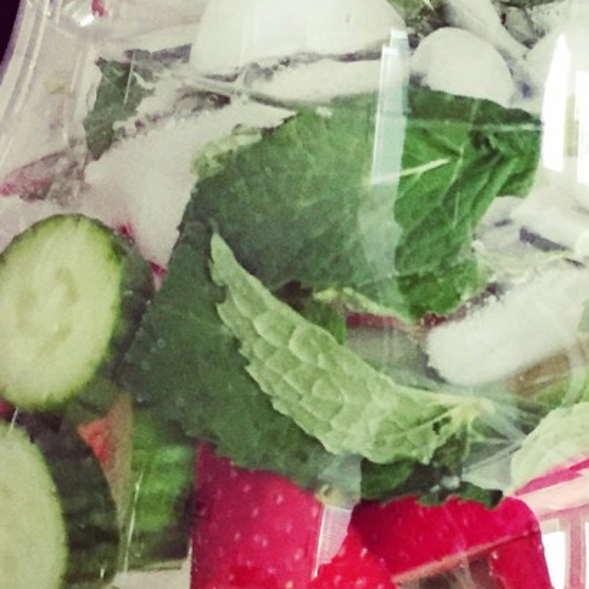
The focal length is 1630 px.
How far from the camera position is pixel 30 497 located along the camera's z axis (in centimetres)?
37

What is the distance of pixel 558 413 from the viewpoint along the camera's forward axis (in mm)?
340

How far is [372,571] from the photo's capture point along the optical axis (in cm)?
34

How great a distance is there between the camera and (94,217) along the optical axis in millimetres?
369

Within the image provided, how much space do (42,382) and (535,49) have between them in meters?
0.13

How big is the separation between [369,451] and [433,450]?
0.01 metres

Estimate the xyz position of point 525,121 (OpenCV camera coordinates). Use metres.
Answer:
(0.05, -0.04, 0.35)

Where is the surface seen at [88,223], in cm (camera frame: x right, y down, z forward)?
(-5, -2, 37)

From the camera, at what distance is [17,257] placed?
0.38 meters

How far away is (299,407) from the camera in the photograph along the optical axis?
33 centimetres

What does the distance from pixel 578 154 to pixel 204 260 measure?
0.27 ft

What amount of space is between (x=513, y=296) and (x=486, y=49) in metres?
0.06

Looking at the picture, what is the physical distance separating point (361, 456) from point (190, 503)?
37 millimetres

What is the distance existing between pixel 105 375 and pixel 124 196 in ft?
0.14

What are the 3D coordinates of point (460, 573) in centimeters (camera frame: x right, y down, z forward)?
(3, 6, 34)

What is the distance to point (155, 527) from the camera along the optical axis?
349 mm

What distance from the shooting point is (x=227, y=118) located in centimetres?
36

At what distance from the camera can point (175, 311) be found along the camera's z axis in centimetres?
34
